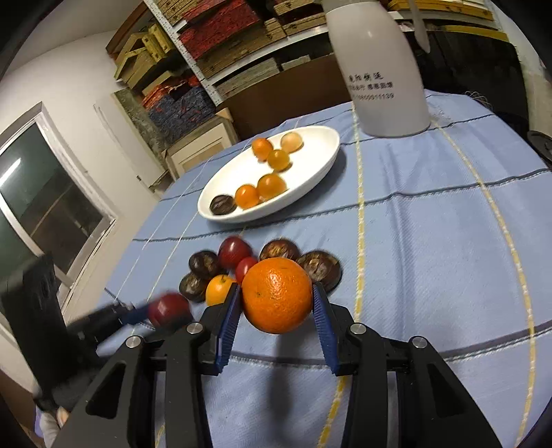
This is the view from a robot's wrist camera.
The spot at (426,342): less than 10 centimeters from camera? Yes.
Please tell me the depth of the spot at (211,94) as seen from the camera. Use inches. 41.1 inches.
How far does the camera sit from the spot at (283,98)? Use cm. 96.3 centimeters.
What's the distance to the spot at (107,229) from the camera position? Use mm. 1085 millimeters.
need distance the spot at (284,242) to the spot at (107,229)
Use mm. 1438 millimeters.
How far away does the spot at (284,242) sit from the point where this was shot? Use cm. 20.8 centimeters.
